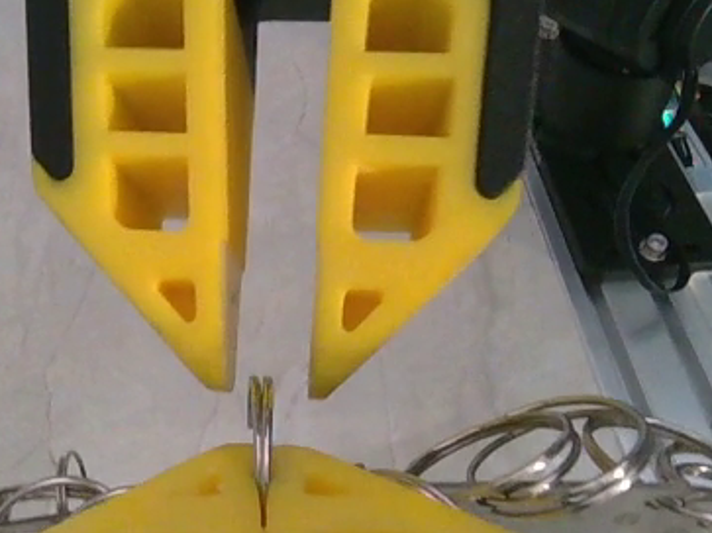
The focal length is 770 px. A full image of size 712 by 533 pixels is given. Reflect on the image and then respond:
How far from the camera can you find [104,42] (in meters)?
0.093

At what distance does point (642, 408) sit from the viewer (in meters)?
0.350

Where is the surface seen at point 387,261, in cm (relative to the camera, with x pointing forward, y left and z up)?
(9.9, -0.4, 0.1)

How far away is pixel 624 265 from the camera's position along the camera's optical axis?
1.262 feet

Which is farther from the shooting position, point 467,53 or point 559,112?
point 559,112

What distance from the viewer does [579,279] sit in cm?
39.0

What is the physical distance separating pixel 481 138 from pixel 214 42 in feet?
0.116

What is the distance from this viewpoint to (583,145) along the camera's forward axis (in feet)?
1.350

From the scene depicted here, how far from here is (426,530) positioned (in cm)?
7.4

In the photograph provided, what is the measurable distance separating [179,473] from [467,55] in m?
0.059

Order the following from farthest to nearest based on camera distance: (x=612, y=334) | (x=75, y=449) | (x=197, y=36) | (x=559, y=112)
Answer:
(x=559, y=112)
(x=612, y=334)
(x=75, y=449)
(x=197, y=36)

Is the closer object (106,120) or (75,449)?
(106,120)

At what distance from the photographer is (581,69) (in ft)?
1.240

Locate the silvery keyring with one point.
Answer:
(261, 408)

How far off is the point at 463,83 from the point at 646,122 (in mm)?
332

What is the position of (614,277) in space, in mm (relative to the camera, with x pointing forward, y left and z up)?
(392, -124, -4)

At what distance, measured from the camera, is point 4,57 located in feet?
1.600
